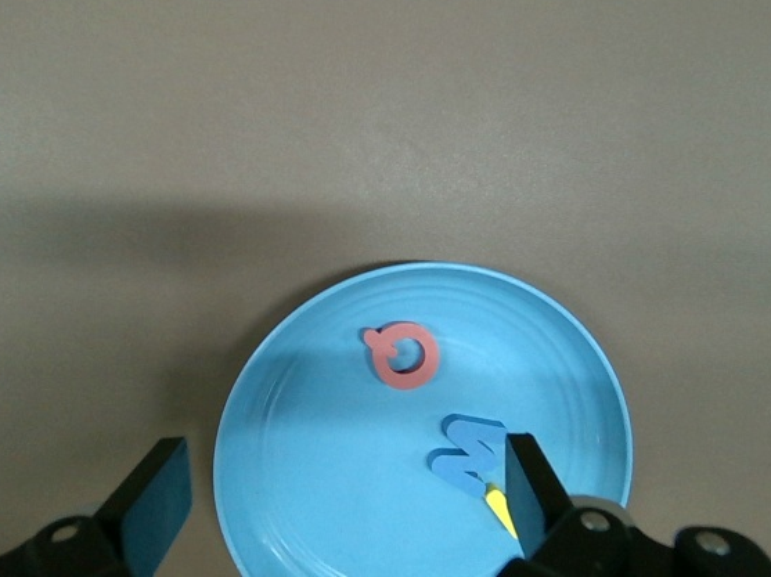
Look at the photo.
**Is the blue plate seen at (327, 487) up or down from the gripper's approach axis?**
down

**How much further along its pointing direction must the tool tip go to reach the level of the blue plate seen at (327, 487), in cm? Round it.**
9 centimeters

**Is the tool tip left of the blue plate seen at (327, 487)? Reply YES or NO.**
NO

